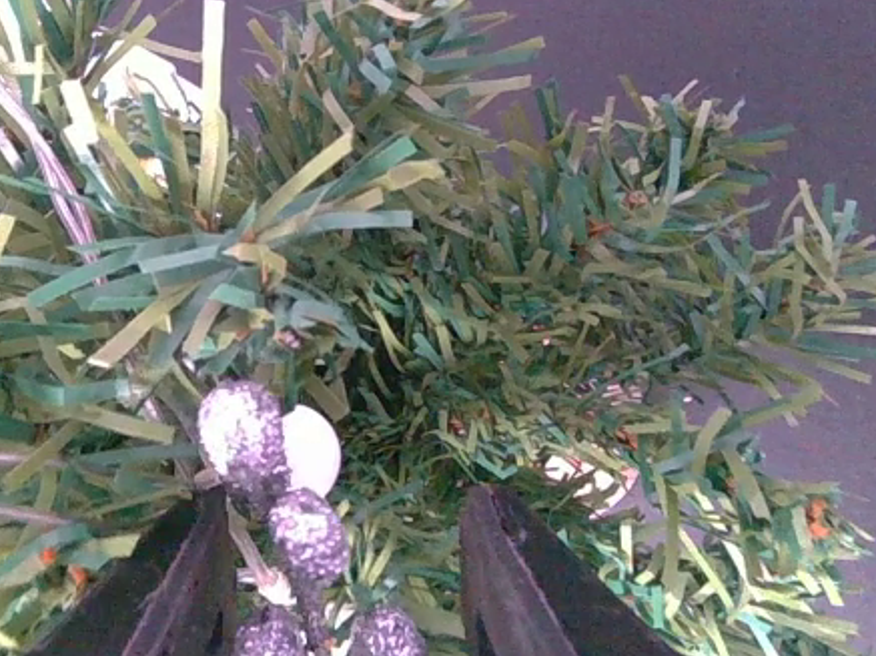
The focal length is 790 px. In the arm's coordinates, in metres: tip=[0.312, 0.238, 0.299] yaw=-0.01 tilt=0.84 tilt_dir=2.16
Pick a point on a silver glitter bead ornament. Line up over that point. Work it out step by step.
Silver glitter bead ornament: at (387, 650)
Where the gripper would land: (347, 526)
Error right in the image ≈ 0.005 m
Error up in the image ≈ -0.013 m
Image right, in the arm's axes = (cos(yaw), sin(yaw)) = (cos(-0.01), sin(-0.01)) = (1.000, -0.010)
Image up, in the arm's axes = (-sin(yaw), cos(yaw)) = (0.010, 1.000)
Move = error right × image right + error up × image up = 0.005 × (1.000, -0.010) + (-0.013) × (0.010, 1.000) = (0.005, -0.013) m
New position = tip + move = (0.312, 0.238) + (0.005, -0.013) = (0.317, 0.225) m
Length of the move = √(0.005² + (-0.013)²) = 0.014 m
Already lined up (within 0.02 m)? 0.014 < 0.02, so yes
